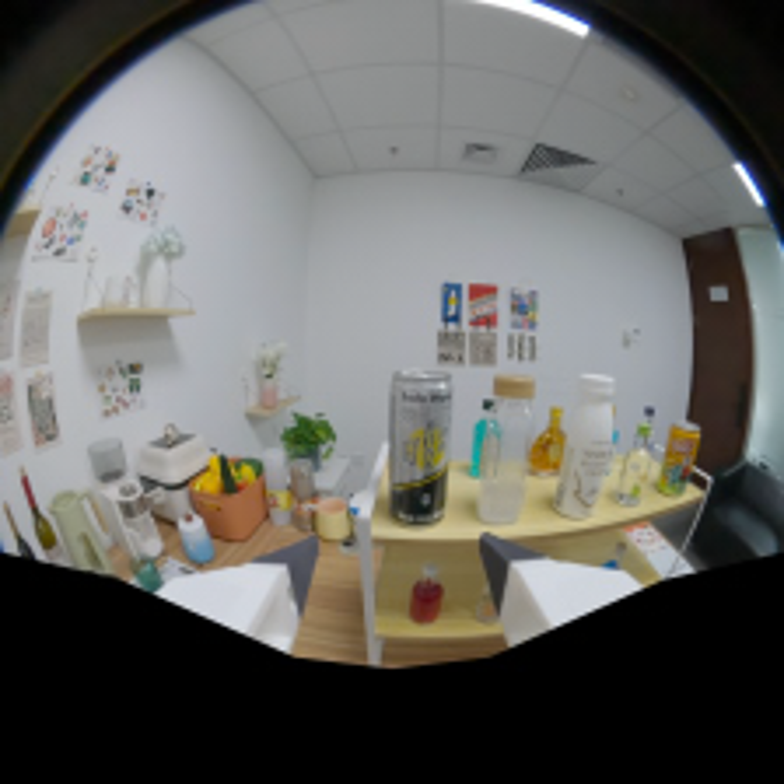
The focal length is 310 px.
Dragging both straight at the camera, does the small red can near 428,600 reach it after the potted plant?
no
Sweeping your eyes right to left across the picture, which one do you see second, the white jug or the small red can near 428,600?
the small red can
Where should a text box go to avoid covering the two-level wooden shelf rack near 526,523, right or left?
left
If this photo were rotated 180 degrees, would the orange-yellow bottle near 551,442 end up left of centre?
yes
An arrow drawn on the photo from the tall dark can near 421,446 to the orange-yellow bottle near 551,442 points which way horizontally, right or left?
right
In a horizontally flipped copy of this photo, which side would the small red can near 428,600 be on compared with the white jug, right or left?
right
